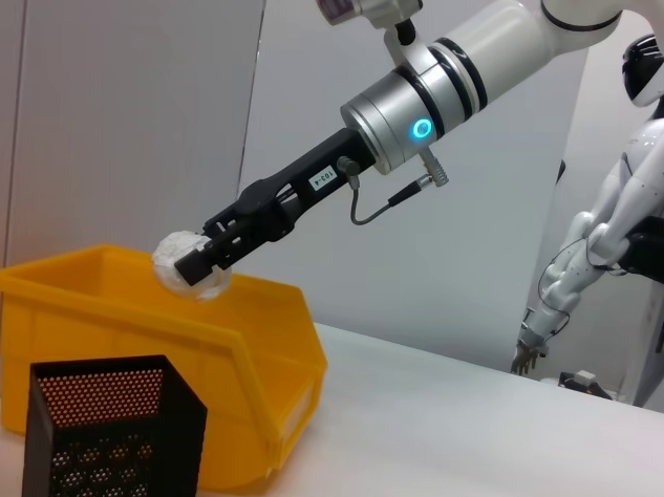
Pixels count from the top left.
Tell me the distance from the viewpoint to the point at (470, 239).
31.9 inches.
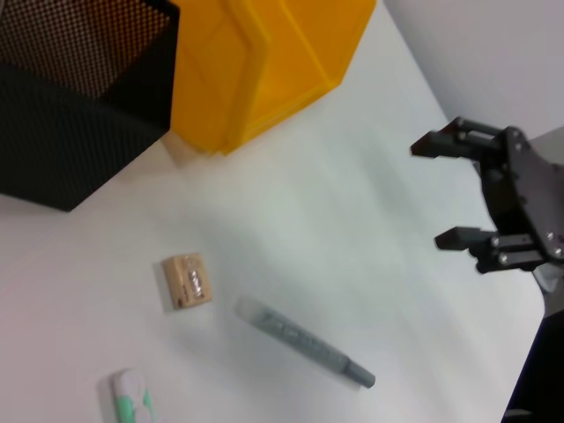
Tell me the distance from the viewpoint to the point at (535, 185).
12.4 inches.
